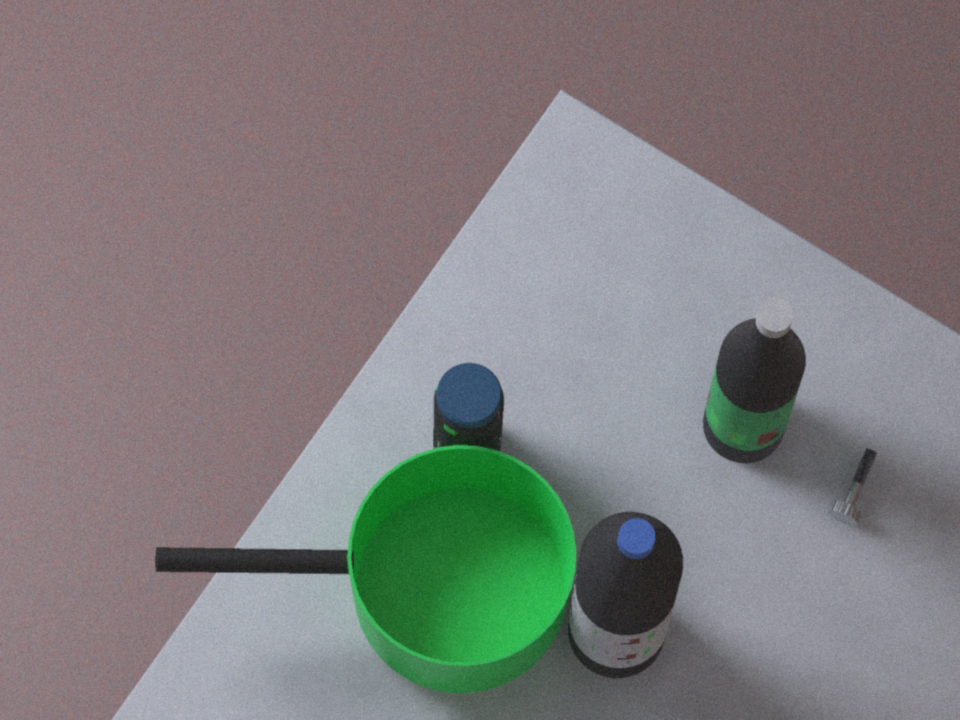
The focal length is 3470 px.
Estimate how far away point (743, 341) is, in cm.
298.5
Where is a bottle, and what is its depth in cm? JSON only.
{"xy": [624, 594], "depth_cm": 288.6}
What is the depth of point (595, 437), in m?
3.19
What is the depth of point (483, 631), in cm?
312.8
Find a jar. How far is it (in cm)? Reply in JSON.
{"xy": [468, 408], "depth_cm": 304.1}
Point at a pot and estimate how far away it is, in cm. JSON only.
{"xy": [441, 567], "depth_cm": 314.7}
